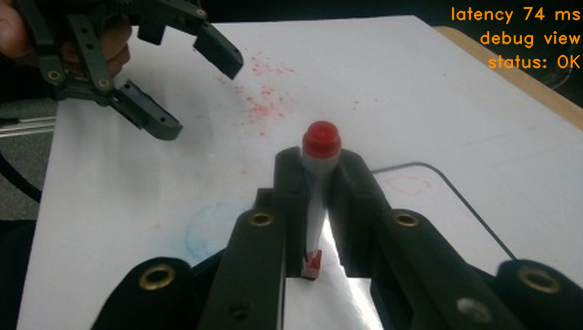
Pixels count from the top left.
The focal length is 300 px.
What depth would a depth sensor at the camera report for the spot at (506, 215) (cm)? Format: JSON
{"answer_cm": 22.9}

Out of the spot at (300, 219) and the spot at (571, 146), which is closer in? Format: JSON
{"answer": "spot at (300, 219)"}

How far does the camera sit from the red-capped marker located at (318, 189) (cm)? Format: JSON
{"answer_cm": 9.5}

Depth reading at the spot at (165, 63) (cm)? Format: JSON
{"answer_cm": 30.9}

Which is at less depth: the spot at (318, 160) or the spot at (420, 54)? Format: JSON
{"answer": "spot at (318, 160)"}

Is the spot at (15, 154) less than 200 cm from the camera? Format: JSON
{"answer": true}

